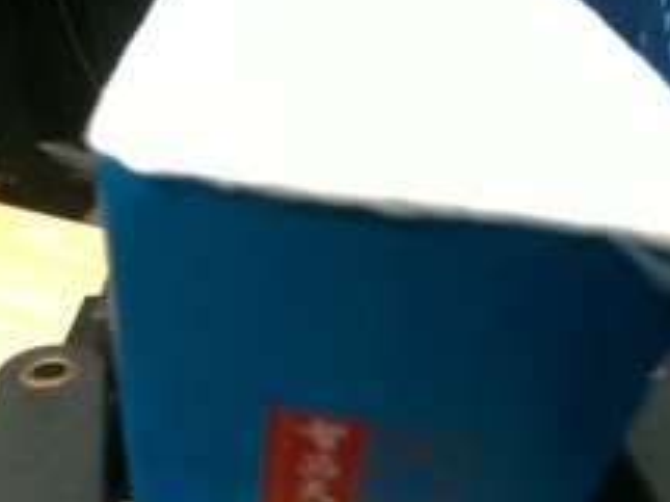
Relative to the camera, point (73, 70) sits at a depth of 131.1 centimeters.
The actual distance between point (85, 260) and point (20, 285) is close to 4.2 centimeters.
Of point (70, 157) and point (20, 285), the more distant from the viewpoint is point (70, 157).
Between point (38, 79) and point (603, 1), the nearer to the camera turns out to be point (603, 1).
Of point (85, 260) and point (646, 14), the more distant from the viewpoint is point (85, 260).
